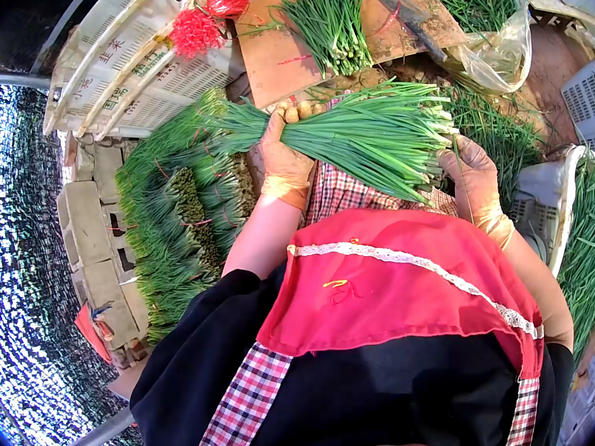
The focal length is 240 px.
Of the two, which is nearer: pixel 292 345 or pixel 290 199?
pixel 292 345

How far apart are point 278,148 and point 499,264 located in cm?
29.4

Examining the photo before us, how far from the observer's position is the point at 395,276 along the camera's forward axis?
0.150 metres

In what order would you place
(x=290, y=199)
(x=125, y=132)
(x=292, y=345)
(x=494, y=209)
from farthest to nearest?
1. (x=125, y=132)
2. (x=290, y=199)
3. (x=494, y=209)
4. (x=292, y=345)

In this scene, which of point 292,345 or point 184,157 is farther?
point 184,157

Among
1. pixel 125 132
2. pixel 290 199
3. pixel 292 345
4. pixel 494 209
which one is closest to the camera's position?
pixel 292 345

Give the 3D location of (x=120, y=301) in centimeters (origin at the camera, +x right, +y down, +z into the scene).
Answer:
(-80.9, 35.9, 83.7)

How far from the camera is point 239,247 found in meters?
0.329

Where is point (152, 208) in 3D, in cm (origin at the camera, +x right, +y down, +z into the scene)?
(-60.0, -5.8, 86.7)

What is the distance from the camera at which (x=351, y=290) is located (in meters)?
0.152

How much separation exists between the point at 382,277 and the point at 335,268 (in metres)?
0.035

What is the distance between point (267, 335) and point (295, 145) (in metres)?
0.255

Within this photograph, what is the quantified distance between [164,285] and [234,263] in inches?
32.05

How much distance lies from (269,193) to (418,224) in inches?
8.42

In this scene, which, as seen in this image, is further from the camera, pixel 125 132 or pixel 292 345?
pixel 125 132

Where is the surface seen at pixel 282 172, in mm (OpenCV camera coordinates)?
(-21, -70, 329)

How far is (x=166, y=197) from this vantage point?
2.657 ft

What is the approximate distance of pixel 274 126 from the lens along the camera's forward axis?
0.307 meters

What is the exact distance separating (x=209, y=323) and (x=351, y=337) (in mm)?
96

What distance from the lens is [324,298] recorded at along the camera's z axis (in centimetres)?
15.4

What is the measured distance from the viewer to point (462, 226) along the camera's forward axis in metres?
0.171

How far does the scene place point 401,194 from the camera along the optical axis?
11.11 inches

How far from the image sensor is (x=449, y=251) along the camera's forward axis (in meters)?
0.156
